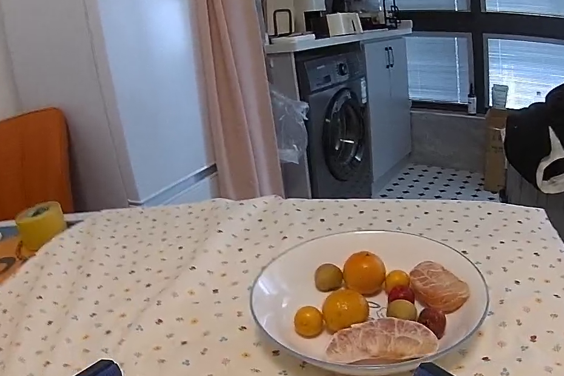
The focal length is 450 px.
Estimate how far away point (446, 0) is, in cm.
231.9
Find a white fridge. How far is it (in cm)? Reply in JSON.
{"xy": [98, 10], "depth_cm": 93.9}
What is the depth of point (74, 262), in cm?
57.6
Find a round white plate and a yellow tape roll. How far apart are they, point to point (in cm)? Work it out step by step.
Round white plate: at (283, 286), depth: about 42.7 cm
Yellow tape roll: at (37, 224), depth: about 63.4 cm
Offset in the image plane: about 37.5 cm
Depth offset = 63.4 - 42.7 = 20.7 cm
Distance = sqrt(offset in the image plane^2 + depth offset^2) = sqrt(37.5^2 + 20.7^2) = 42.8 cm
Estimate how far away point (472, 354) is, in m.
0.337
